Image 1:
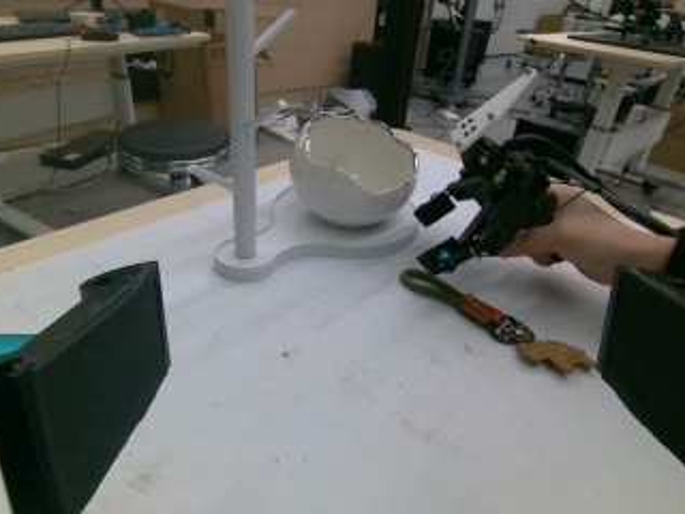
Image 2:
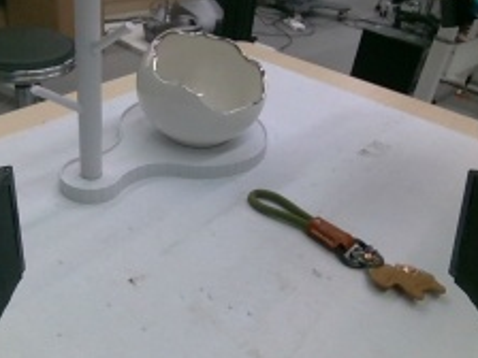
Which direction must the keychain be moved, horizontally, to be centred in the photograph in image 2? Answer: left
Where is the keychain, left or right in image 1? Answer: right
